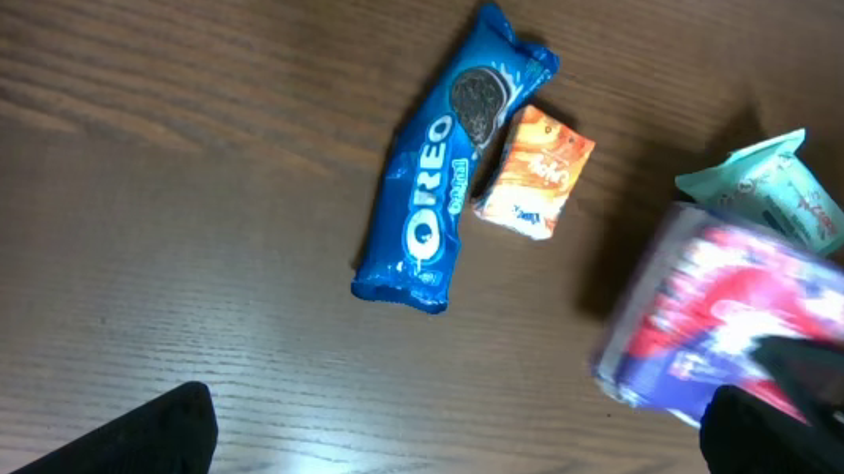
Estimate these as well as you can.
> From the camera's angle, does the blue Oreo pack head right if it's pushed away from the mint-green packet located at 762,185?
no
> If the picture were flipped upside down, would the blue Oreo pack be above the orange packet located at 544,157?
no
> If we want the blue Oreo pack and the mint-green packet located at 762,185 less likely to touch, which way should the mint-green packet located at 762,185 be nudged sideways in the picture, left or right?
right
